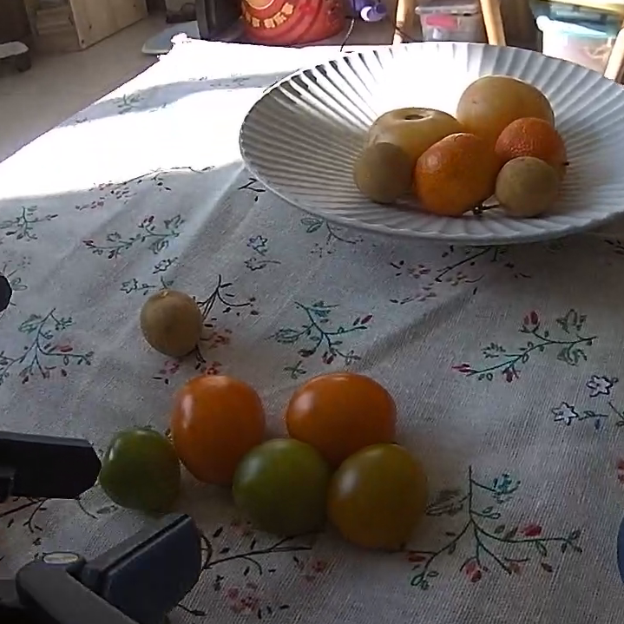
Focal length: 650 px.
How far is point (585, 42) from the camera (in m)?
1.08
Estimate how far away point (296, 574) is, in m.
0.18
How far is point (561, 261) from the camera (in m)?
0.27
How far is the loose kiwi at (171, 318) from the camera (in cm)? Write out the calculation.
True span: about 2.5 cm
Edges: (161, 353), (181, 291)
Apparent span = sqrt((181 - 161)^2 + (353 - 291)^2) = 65 px
Depth = focal length * true span / apparent span = 650 * 2.5 / 65 = 25.0 cm
